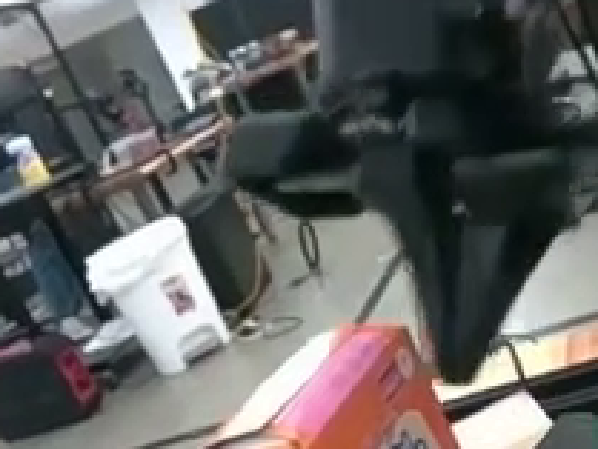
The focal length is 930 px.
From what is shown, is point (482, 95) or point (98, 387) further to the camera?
point (98, 387)

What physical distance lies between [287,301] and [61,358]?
1004 millimetres

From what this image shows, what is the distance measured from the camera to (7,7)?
5.702m

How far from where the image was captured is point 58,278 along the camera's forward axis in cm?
466.2

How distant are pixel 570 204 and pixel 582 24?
0.341 m

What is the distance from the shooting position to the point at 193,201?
15.853 ft

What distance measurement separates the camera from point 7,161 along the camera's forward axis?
14.710 feet

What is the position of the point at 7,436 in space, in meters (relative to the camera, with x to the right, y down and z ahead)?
(-1.240, 0.941, 4.408)

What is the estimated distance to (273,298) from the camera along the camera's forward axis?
15.240ft

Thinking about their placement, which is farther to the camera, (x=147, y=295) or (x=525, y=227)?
(x=147, y=295)

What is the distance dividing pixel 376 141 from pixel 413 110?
0.078ft

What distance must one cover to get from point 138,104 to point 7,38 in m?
0.794

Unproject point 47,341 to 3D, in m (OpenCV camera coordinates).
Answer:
(-1.020, 0.505, 4.220)

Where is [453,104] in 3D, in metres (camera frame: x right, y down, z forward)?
(0.054, -0.042, 0.323)

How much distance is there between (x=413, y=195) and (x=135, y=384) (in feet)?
13.824

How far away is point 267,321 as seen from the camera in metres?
4.382

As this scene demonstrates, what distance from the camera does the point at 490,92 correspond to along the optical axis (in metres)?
0.318

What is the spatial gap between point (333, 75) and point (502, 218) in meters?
0.076

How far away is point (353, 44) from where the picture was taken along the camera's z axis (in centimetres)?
29.5

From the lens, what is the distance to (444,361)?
32.3 centimetres
